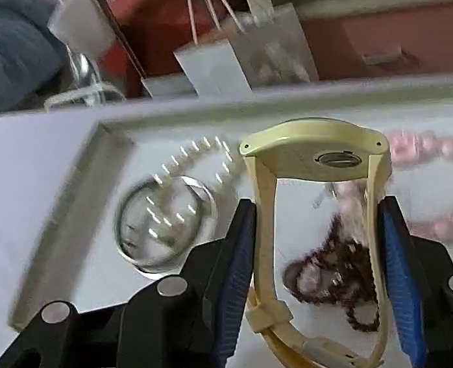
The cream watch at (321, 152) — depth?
12.5 centimetres
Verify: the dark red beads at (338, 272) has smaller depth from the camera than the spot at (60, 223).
yes
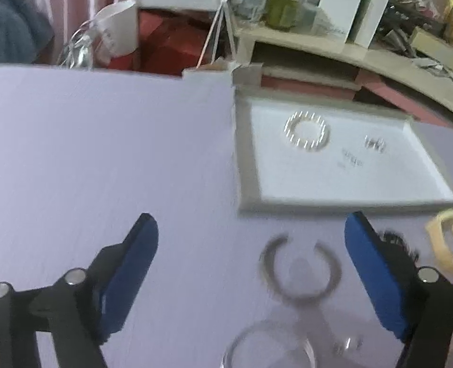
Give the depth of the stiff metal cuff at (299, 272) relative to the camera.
23.8 centimetres
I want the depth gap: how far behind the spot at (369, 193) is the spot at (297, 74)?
41.5 centimetres
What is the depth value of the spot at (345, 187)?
31.4 centimetres
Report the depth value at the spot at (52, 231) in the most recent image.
22.8 centimetres
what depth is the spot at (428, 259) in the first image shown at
8.5 centimetres
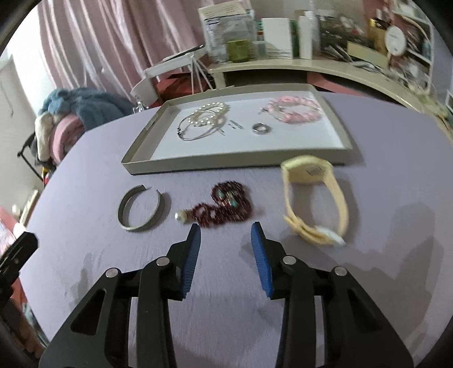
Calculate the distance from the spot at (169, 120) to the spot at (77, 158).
32.7 centimetres
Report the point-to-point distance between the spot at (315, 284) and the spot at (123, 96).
137.0 centimetres
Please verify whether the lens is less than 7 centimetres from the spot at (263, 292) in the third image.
no
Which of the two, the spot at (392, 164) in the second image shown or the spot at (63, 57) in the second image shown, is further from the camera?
the spot at (63, 57) in the second image shown
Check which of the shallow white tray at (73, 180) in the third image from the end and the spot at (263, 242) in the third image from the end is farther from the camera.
the shallow white tray at (73, 180) in the third image from the end
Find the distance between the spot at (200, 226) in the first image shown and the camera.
25.9 centimetres
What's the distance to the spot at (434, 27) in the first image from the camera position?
53.1 centimetres
